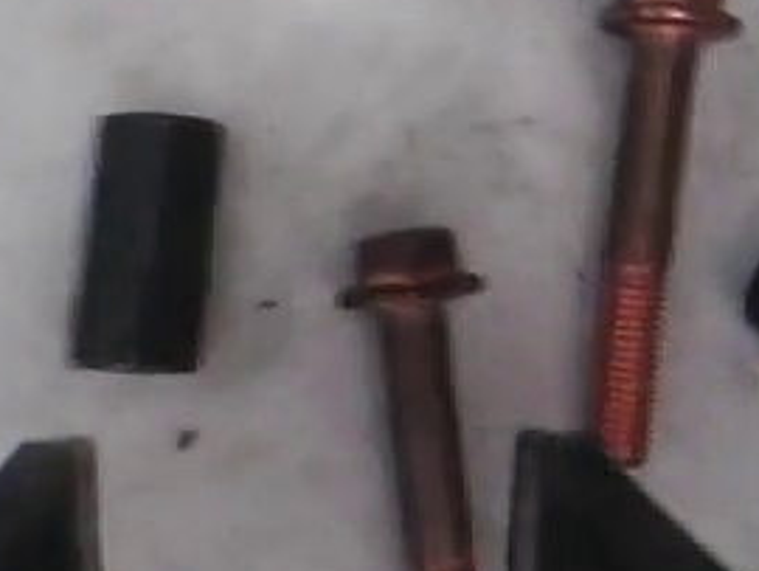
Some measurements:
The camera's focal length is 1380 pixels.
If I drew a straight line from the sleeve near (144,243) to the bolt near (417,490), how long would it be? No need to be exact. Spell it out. Two inches.
